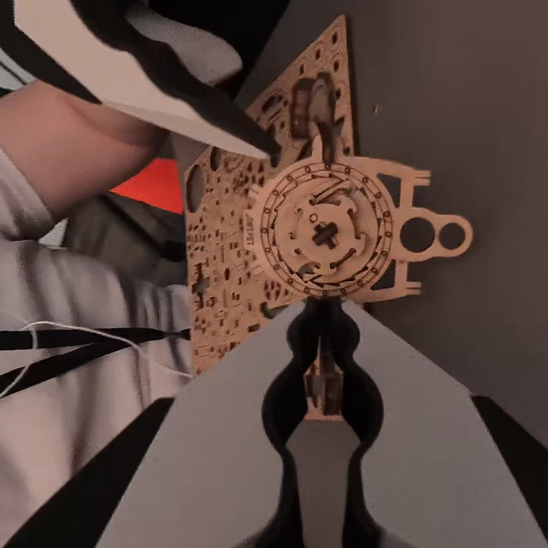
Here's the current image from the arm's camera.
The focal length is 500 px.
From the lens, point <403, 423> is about 84 millimeters away.
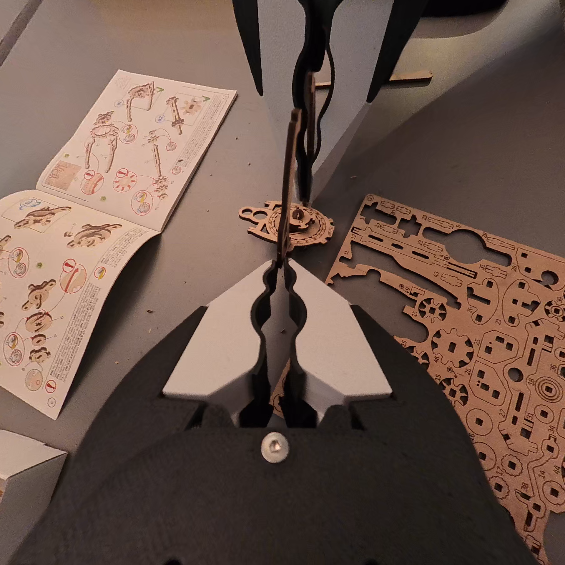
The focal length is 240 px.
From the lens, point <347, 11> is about 106 millimeters away.
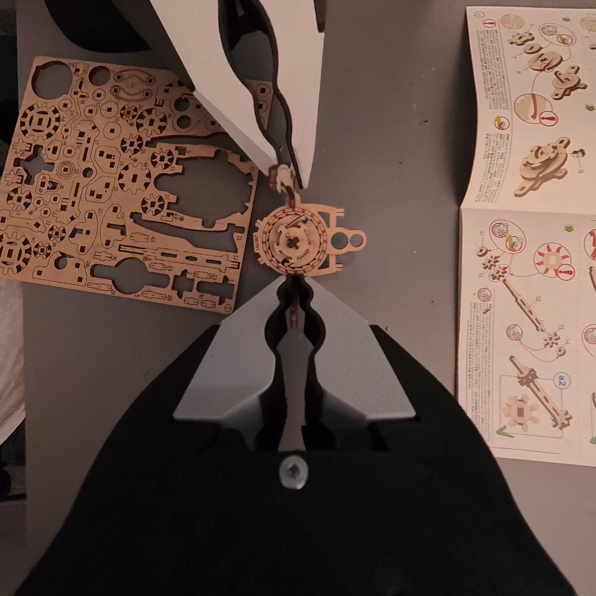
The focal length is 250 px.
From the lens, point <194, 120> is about 175 millimeters away.
